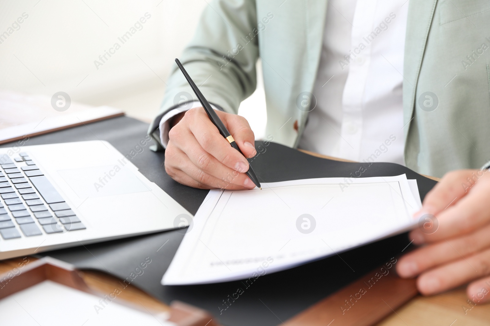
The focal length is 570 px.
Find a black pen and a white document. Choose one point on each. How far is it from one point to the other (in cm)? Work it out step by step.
Black pen: pixel (216, 121), depth ~ 58.0 cm
White document: pixel (289, 225), depth ~ 47.0 cm
Gap in the image plane ~ 11.4 cm
Depth gap = 58.0 - 47.0 = 11.0 cm
Straight-line distance = sqrt(gap in the image plane**2 + depth gap**2) = sqrt(11.4**2 + 11.0**2) = 15.8 cm
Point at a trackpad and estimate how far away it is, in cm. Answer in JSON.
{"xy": [102, 181], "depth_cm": 55.3}
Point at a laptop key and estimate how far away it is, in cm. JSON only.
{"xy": [46, 189], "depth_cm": 52.3}
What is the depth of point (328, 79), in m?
0.809
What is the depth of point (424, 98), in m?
0.692
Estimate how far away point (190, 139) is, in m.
0.582
